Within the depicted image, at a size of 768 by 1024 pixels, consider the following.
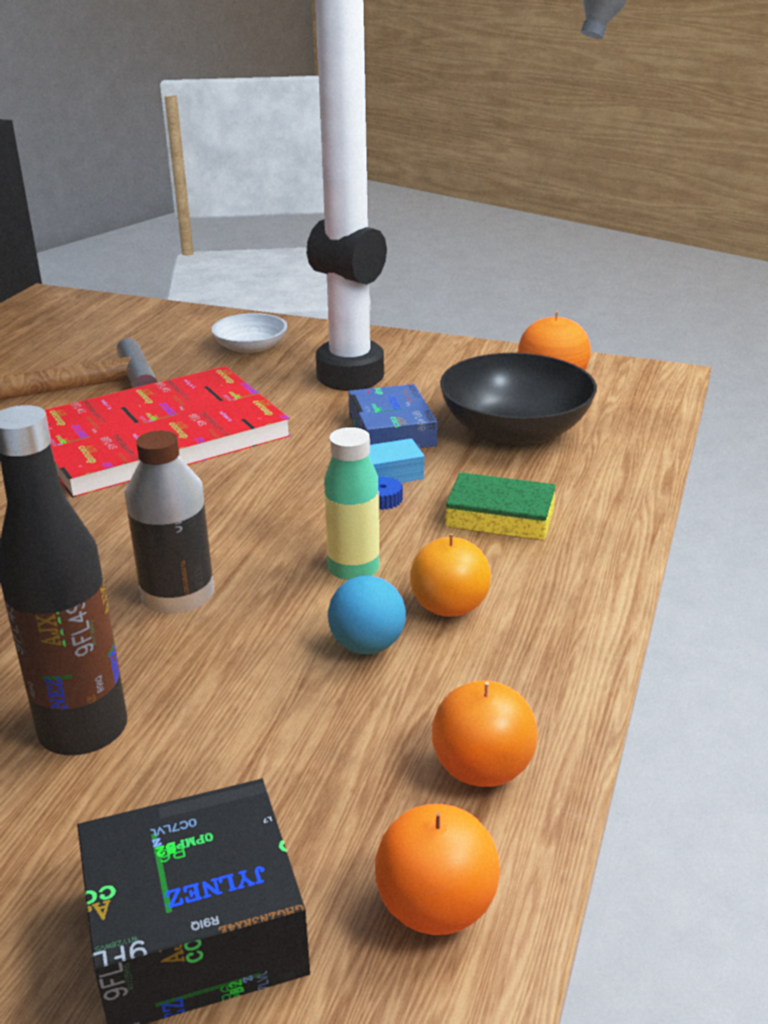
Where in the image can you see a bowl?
(517,396)

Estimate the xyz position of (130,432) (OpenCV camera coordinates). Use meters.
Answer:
(-0.248, -0.078, 1.051)

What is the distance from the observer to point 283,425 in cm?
107.6

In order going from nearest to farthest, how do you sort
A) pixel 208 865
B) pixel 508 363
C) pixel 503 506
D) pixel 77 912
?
pixel 208 865 < pixel 77 912 < pixel 503 506 < pixel 508 363

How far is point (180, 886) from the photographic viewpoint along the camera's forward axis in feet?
1.793

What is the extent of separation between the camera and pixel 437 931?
56.1 centimetres

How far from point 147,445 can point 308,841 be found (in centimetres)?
30.8

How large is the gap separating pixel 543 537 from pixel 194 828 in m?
0.435

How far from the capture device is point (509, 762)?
64.4 cm

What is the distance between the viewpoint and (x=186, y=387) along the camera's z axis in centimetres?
113.9

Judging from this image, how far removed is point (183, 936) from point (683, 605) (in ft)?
5.728

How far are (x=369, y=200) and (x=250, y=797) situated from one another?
431.1cm

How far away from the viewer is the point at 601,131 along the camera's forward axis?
4.101m

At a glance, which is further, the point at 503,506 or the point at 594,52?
the point at 594,52

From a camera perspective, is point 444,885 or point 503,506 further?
point 503,506

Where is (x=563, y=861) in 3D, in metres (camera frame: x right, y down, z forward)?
(0.104, 0.203, 0.624)

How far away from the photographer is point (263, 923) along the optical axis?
0.530 metres

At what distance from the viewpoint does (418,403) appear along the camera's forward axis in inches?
42.57

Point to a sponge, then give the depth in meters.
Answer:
(500, 506), 0.914 meters
